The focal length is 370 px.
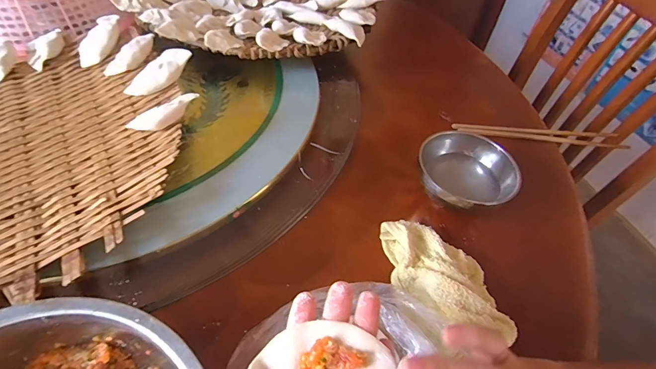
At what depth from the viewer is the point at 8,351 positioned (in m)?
0.255

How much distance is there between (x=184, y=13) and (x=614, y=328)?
1536mm

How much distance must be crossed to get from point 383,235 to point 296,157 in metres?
0.128

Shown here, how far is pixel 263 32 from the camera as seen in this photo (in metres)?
0.491

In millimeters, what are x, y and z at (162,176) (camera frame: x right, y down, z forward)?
(-155, -8, 344)

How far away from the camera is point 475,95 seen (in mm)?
587

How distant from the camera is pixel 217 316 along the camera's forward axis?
33.2 centimetres

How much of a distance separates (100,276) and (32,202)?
9.9 centimetres

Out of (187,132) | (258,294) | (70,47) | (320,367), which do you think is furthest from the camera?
(70,47)

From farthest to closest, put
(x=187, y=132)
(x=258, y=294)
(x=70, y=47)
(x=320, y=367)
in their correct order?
(x=70, y=47) > (x=187, y=132) > (x=258, y=294) > (x=320, y=367)

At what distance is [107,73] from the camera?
446 millimetres

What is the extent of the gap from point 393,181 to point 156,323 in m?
0.299

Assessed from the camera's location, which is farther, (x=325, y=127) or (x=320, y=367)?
(x=325, y=127)

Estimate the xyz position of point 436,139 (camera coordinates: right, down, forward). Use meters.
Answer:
(0.133, -0.054, 0.447)

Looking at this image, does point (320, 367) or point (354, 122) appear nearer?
point (320, 367)

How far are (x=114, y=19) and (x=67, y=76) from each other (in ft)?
0.313

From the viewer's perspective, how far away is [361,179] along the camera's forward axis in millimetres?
457

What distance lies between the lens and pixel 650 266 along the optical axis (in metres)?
1.348

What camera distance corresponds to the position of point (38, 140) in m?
0.388

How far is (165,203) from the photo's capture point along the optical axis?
366mm

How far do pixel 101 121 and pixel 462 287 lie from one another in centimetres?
41.3

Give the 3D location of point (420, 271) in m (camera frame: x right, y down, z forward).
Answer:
(0.090, 0.084, 0.354)

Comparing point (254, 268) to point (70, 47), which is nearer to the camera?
point (254, 268)
